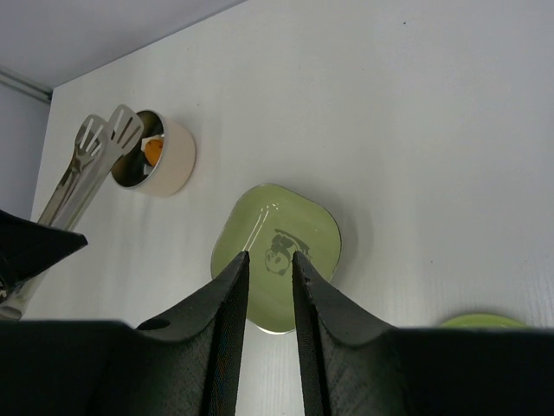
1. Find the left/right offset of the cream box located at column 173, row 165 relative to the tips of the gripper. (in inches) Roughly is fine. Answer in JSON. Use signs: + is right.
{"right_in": -5}
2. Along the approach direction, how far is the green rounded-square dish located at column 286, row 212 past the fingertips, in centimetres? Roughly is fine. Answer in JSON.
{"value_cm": 17}
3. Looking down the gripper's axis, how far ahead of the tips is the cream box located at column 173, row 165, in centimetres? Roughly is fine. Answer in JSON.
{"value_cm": 26}
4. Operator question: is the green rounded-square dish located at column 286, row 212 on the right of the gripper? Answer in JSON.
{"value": true}
